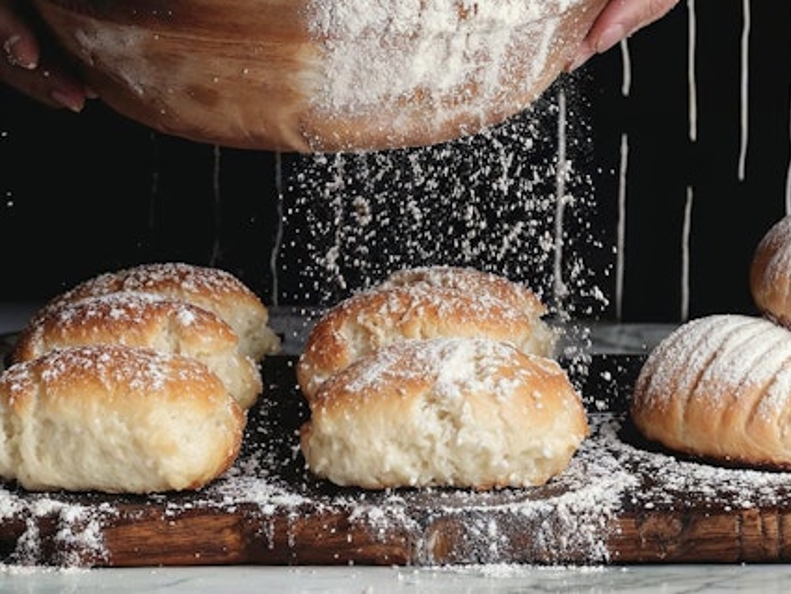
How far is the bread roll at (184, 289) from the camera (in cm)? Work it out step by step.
Opposite edges: (56, 297), (276, 351)
True size ≈ 9.8 cm
Size in the image = √((276 − 56)² + (351 − 297)²) = 227 px
Focal length ≈ 2890 px
Depth = focal length × true size / size in the image = 2890 × 9.8 / 227 = 124.8 cm
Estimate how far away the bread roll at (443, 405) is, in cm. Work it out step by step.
Opposite edges: (304, 423), (587, 427)
True size ≈ 10.8 cm
Size in the image = √((587 − 304)² + (427 − 423)²) = 283 px
Depth = focal length × true size / size in the image = 2890 × 10.8 / 283 = 110.3 cm
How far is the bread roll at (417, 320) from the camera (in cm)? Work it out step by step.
Opposite edges: (302, 352), (546, 308)
True size ≈ 10.3 cm
Size in the image = √((546 − 302)² + (352 − 308)²) = 248 px
Depth = focal length × true size / size in the image = 2890 × 10.3 / 248 = 120.0 cm
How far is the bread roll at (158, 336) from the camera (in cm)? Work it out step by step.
Opposite edges: (23, 333), (261, 380)
True size ≈ 9.9 cm
Size in the image = √((261 − 23)² + (380 − 333)²) = 243 px
Depth = focal length × true size / size in the image = 2890 × 9.9 / 243 = 117.7 cm
